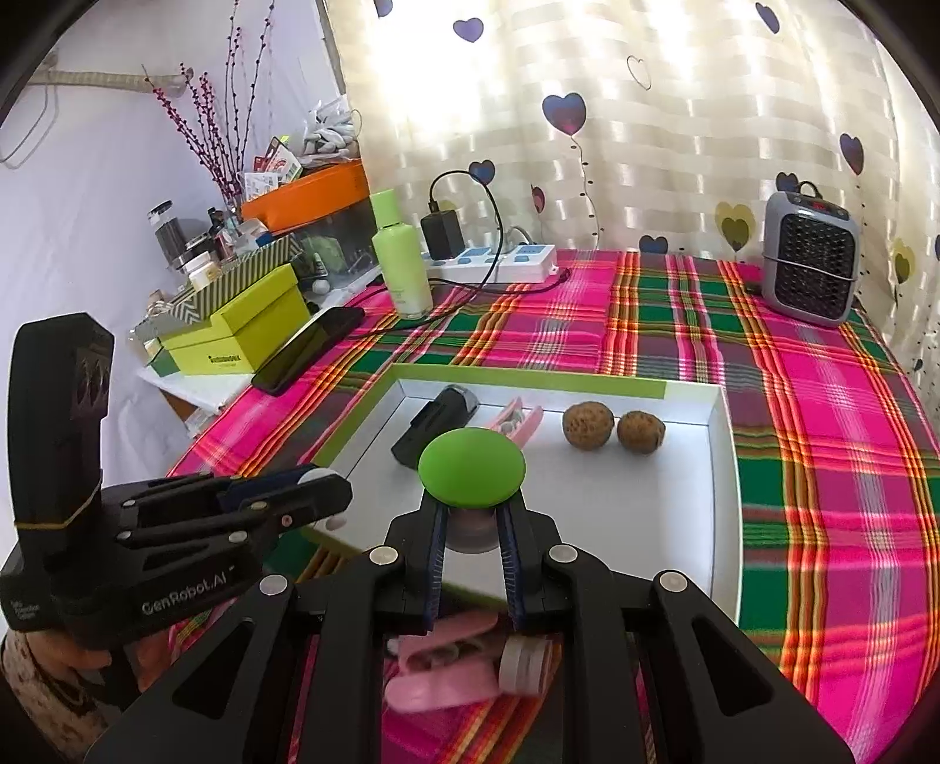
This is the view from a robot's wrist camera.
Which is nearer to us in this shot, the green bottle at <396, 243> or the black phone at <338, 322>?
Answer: the green bottle
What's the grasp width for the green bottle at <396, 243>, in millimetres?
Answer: 48 millimetres
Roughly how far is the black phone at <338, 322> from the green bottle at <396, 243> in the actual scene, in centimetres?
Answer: 13.1 centimetres
